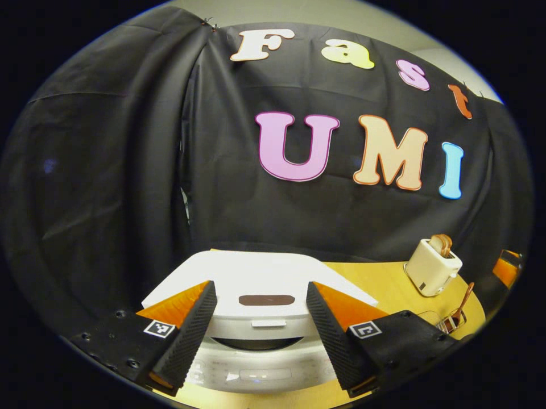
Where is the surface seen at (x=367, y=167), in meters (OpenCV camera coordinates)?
(0.340, -0.149, 0.578)

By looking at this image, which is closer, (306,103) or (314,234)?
(306,103)

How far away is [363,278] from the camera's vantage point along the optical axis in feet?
1.738

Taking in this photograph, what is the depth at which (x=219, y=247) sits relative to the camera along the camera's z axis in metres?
0.760

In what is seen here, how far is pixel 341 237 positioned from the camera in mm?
697

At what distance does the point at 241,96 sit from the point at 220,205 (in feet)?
1.639

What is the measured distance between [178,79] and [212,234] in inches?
29.45

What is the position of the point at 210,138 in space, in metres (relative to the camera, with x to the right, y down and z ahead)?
(-0.230, -0.279, 0.608)

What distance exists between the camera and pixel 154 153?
0.492 metres

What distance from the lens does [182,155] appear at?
60.7 centimetres

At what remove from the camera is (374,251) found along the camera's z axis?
695 mm

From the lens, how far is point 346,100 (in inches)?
20.51

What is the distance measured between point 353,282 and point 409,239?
1.207ft

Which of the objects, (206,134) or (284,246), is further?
(284,246)

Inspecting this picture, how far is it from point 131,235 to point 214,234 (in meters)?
0.356

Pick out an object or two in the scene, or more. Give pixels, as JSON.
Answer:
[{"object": "rice cooker", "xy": [252, 371]}, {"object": "chopstick holder", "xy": [448, 323]}, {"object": "toaster", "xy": [430, 267]}, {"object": "lid", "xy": [263, 270]}]

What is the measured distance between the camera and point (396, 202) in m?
0.611
